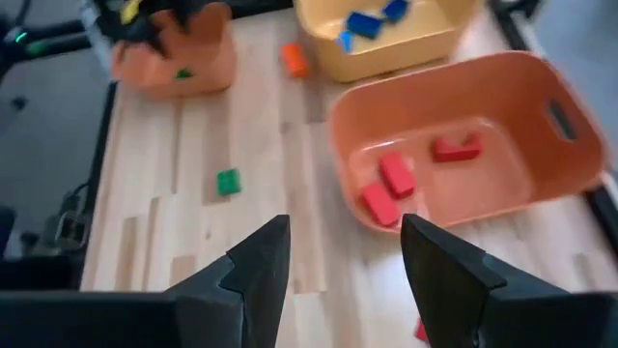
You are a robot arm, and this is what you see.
The orange bin seen at 500,97 would fall on which page of a book spread, right or left, if the image is printed as-is?
a. left
b. right
b.
After a horizontal flip of the picture, which one should I tell a viewer is the leftmost, the green block seen at 228,178 or the blue block seen at 363,24?
a. the green block
b. the blue block
b.
To pass between the green block seen at 228,178 and the red block seen at 379,201 without going around either, which side of the red block seen at 379,201 should the fingers skim past, left or right?
a. left
b. right
a.
